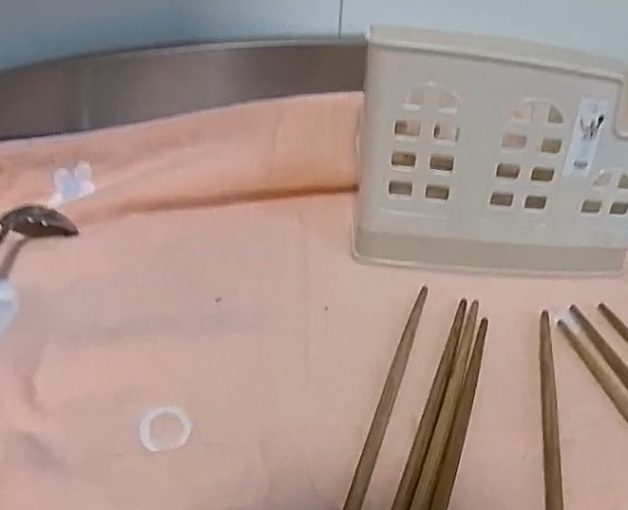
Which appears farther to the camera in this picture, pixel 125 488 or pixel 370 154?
pixel 370 154

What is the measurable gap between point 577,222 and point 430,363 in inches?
5.64

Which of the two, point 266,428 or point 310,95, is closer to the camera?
point 266,428

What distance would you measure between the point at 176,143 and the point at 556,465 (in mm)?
344

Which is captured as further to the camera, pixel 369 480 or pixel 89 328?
pixel 89 328

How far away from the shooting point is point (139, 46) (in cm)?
42.9

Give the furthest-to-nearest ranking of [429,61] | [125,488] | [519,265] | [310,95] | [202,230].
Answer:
[310,95], [202,230], [519,265], [429,61], [125,488]

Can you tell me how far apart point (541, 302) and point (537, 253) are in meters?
0.036

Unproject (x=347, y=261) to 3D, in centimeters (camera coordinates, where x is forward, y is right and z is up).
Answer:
(37.6, 2.1, -0.4)

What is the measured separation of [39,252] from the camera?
370 mm

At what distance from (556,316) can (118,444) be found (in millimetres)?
257

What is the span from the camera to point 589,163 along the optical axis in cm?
32.6

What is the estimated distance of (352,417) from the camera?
265mm

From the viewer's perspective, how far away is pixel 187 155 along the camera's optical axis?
0.433 m

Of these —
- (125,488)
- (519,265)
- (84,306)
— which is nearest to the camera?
(125,488)

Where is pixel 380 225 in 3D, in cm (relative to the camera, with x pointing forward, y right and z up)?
(36.4, 4.1, 1.9)

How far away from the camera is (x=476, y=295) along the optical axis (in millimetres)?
348

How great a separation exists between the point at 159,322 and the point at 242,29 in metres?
0.244

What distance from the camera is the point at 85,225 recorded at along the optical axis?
0.408m

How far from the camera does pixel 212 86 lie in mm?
431

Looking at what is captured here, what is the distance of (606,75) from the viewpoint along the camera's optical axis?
0.292 meters

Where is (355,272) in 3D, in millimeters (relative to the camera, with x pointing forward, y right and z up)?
(367, 26, -11)

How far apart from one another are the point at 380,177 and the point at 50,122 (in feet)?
0.878
